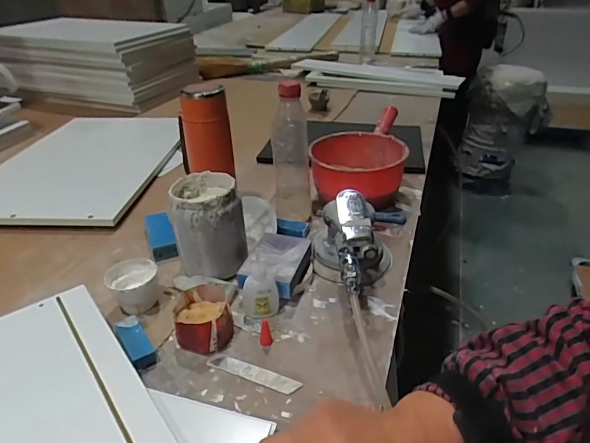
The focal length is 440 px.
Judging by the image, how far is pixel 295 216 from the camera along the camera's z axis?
695 millimetres

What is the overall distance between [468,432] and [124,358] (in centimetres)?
30.4

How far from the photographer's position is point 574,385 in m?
0.306

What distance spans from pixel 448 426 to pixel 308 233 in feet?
1.377

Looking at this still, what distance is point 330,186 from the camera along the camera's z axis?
0.707m

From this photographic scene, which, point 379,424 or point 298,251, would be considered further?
point 298,251

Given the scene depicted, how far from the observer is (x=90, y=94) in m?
1.311

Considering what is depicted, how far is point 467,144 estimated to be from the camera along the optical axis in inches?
101.12

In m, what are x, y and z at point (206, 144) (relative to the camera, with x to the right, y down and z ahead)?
(-0.136, -0.118, 0.669)

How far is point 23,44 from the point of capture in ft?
4.140

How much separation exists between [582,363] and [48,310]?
50.5 centimetres

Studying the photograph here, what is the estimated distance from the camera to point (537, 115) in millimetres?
2427

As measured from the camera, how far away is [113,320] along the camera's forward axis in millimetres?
530

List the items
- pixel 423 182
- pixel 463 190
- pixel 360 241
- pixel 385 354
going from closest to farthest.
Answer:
pixel 385 354, pixel 360 241, pixel 423 182, pixel 463 190

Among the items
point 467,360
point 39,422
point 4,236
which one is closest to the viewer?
point 467,360

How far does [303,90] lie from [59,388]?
4.113 feet

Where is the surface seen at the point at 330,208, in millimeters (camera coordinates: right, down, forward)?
(48, -17, 582)

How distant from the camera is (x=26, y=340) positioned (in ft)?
1.476

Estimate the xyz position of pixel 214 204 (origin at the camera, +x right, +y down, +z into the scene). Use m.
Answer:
(-0.098, -0.021, 0.528)

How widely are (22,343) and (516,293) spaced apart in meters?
1.842

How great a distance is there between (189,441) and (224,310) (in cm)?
14.6

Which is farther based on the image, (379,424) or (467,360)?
(467,360)

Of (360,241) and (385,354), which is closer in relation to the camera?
(385,354)
